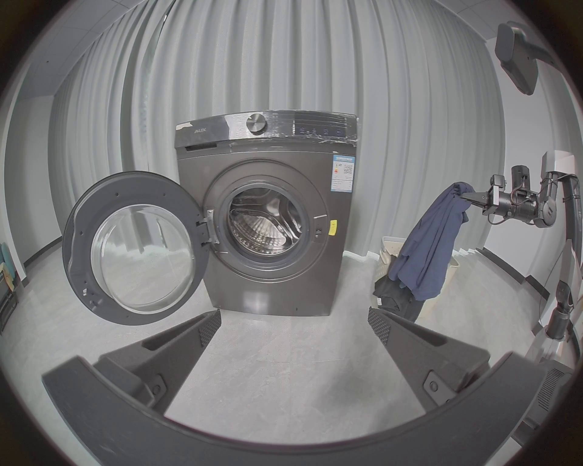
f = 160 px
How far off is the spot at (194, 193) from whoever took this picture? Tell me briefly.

Approximately 49.4 centimetres.

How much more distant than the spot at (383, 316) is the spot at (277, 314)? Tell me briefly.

Just about 62.6 centimetres.

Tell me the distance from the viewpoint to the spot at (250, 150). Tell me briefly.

Looks like 43.0 centimetres.

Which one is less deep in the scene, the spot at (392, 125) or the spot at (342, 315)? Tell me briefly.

The spot at (342, 315) is closest.

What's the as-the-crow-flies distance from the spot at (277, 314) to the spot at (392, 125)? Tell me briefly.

Around 137.5 centimetres, point to point.

